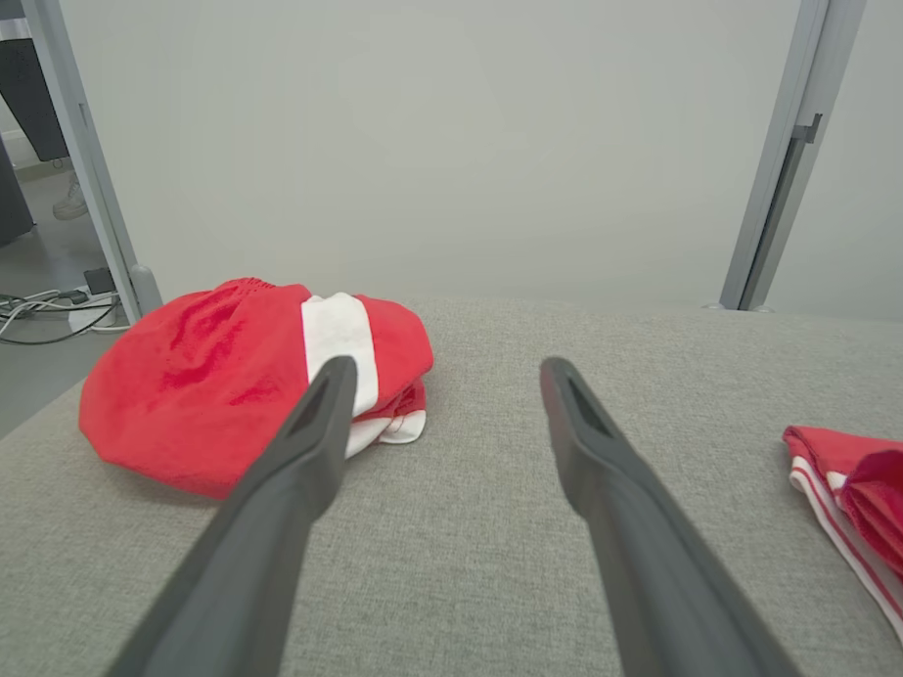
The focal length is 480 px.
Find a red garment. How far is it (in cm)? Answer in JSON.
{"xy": [196, 384], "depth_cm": 26.0}
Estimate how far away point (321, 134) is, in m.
0.672
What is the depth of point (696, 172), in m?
0.620
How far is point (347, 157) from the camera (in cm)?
68.4
